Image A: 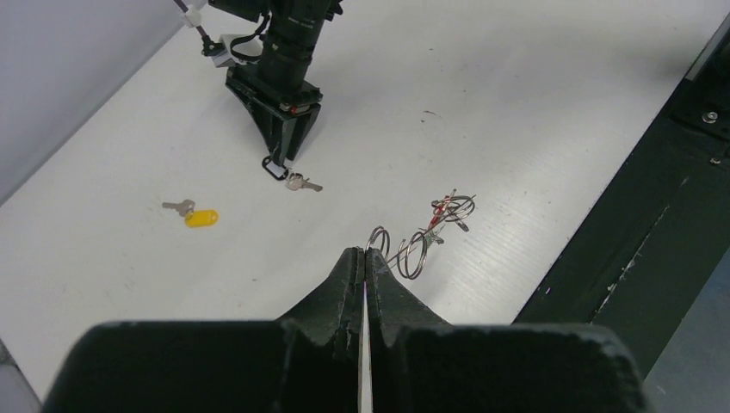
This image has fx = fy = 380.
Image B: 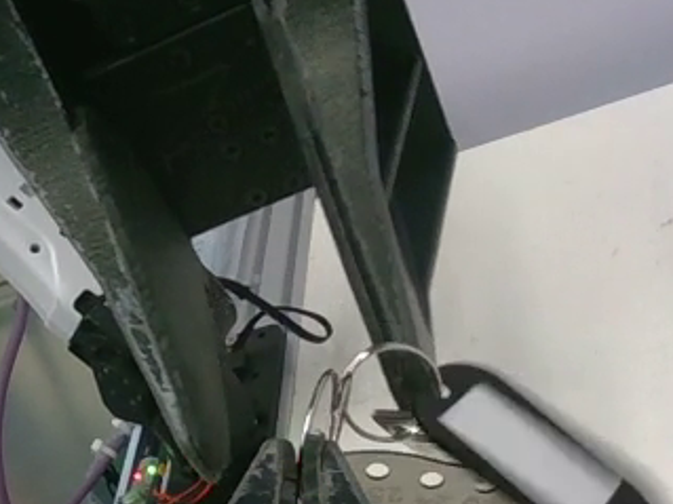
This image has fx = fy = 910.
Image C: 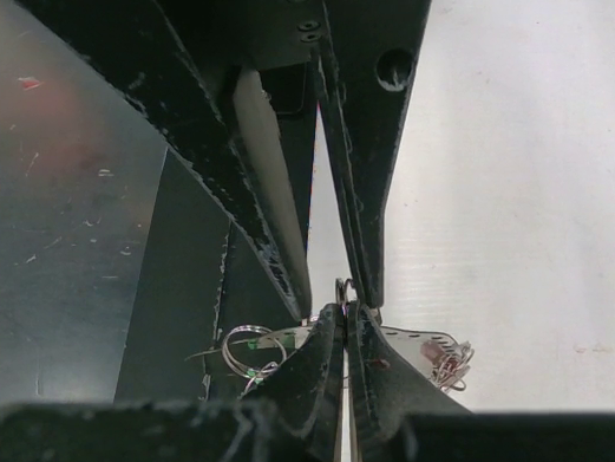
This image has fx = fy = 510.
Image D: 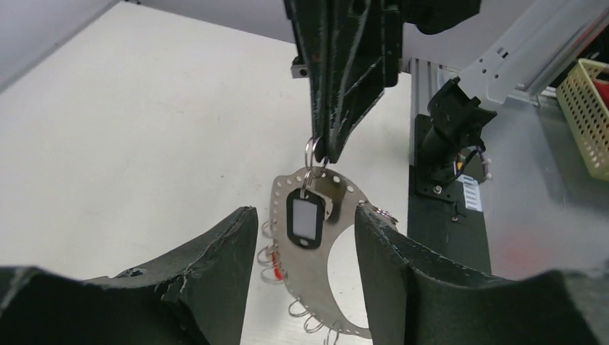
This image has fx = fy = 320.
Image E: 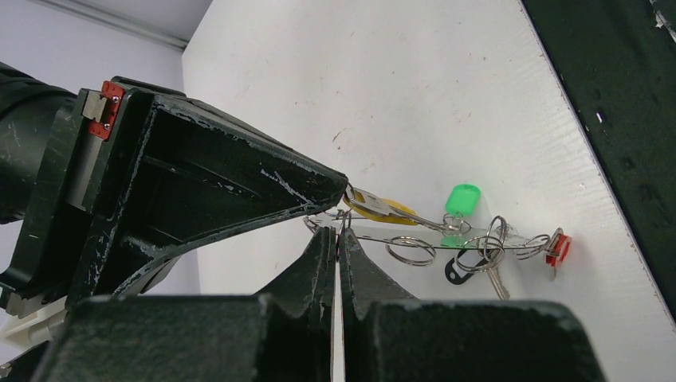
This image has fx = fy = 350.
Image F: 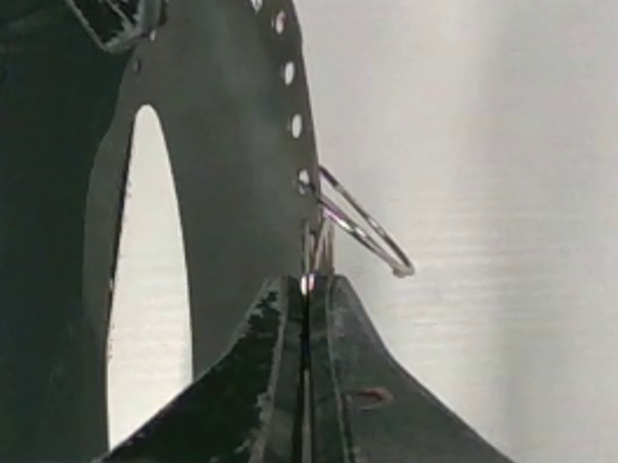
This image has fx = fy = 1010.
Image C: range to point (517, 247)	36 cm
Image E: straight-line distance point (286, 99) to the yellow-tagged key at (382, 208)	42 cm
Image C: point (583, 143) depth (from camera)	39 cm
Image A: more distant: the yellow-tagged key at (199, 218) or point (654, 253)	The yellow-tagged key at (199, 218)
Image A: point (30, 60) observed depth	55 cm
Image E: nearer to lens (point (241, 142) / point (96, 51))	Point (241, 142)
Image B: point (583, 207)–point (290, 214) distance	25 cm
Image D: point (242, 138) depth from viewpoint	55 cm
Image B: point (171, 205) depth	21 cm
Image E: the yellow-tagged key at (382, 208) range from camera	17 cm
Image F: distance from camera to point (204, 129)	19 cm
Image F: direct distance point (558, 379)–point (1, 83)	26 cm
